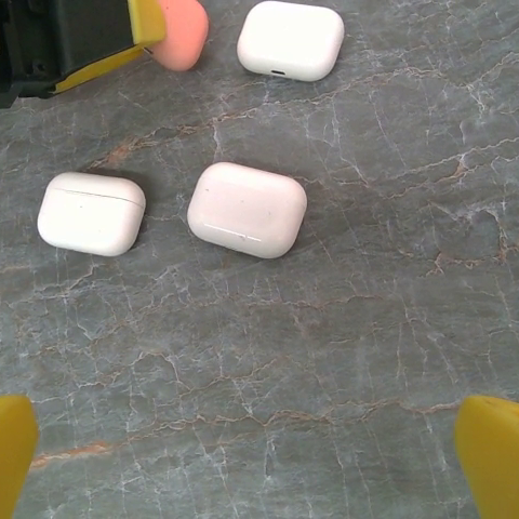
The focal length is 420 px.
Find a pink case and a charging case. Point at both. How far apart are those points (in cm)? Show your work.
Pink case: at (177, 53), depth ≈ 23.7 cm
Charging case: at (288, 40), depth ≈ 23.9 cm
Offset in the image plane ≈ 6.3 cm
Depth offset = 23.9 - 23.7 = 0.2 cm
Straight-line distance = sqrt(offset in the image plane^2 + depth offset^2) = sqrt(6.3^2 + 0.2^2) = 6.3 cm
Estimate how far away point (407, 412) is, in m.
0.195
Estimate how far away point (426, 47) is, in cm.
24.5
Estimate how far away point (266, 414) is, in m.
0.205
